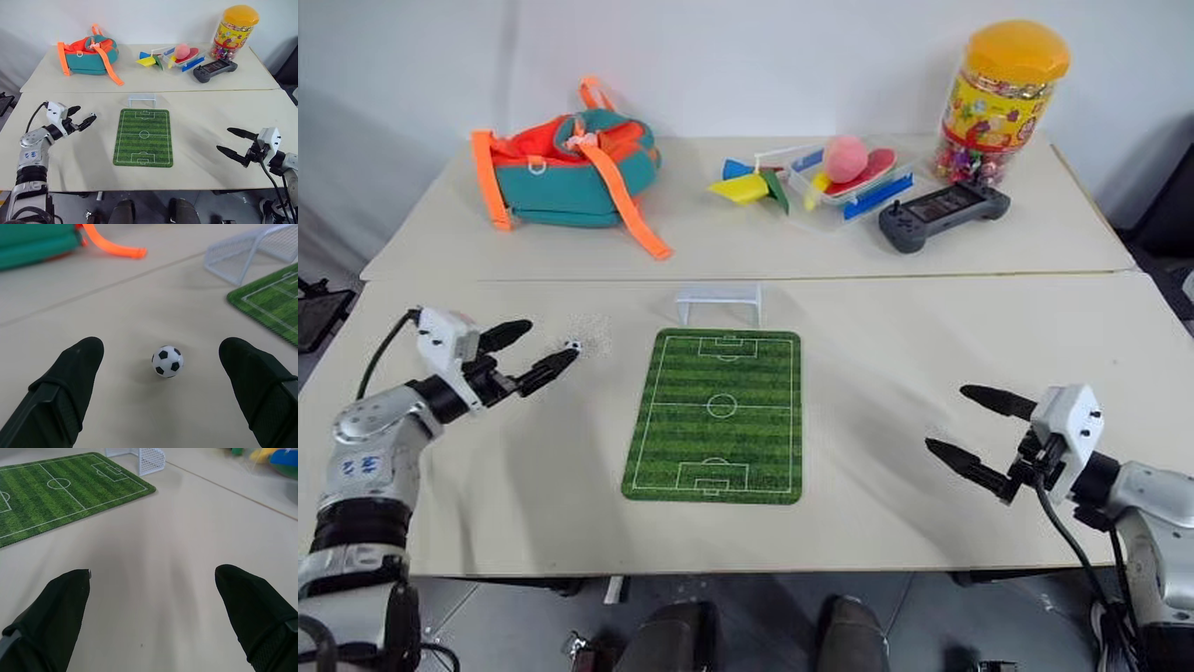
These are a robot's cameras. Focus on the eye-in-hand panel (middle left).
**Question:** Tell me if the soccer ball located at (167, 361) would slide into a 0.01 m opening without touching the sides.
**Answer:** no

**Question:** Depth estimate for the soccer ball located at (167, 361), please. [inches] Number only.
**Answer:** 5.2

